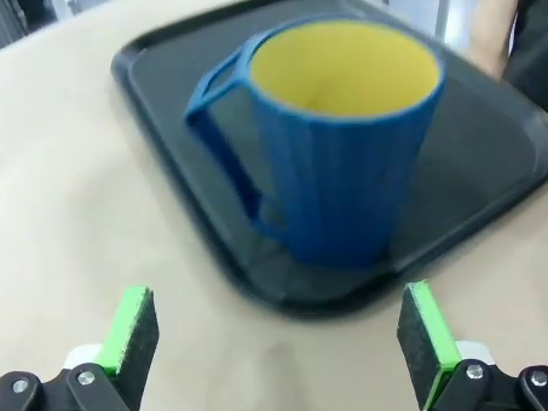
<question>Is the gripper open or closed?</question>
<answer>The gripper is open.</answer>
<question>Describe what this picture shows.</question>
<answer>A blue mug with a yellow inside sits on a dark tray on a pale surface, with a gripper's two green-edged fingers in front of it.</answer>
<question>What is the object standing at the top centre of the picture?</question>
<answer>It is a blue mug with a yellow interior.</answer>
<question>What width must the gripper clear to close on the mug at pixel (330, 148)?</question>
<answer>9.9cm.</answer>
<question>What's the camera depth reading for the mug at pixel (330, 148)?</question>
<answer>15.5cm.</answer>
